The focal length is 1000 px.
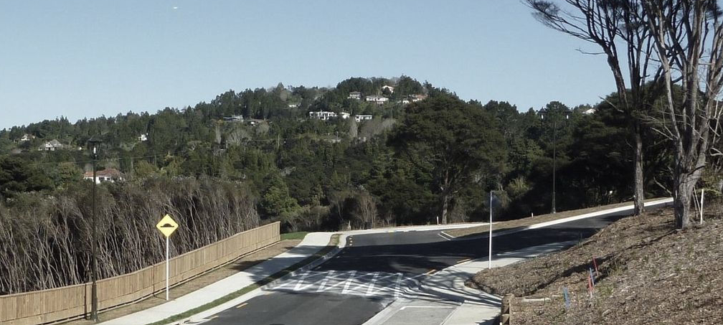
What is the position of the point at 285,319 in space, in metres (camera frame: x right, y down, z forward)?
(-2.45, 5.01, 31.73)

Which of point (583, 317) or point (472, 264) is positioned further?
point (472, 264)

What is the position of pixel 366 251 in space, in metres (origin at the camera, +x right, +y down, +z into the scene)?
(0.24, 4.67, 52.60)

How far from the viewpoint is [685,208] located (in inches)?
1178

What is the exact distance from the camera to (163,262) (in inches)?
1592

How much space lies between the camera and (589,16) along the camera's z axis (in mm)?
38651

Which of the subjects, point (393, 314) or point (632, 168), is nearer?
point (393, 314)

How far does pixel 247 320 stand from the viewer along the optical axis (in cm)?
3169

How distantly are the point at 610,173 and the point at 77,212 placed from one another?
44889 millimetres

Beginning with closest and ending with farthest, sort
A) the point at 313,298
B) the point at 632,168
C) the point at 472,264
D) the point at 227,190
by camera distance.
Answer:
1. the point at 313,298
2. the point at 472,264
3. the point at 227,190
4. the point at 632,168

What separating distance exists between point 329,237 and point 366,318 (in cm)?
2976

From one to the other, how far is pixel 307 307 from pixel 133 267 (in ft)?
62.2

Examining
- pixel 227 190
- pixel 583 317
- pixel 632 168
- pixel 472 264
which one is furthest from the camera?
pixel 632 168

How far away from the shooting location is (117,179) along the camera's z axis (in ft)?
221

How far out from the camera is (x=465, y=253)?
4880 cm

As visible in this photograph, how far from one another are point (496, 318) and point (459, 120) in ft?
174

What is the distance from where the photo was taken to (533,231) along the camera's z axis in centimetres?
5649

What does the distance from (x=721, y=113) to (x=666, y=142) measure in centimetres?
2940

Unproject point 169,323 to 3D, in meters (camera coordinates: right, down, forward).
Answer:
(-6.12, 5.15, 31.42)

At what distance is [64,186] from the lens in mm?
70035

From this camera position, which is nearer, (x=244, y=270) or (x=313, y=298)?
(x=313, y=298)

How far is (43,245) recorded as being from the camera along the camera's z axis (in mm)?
49242

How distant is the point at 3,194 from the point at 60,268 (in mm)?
22517
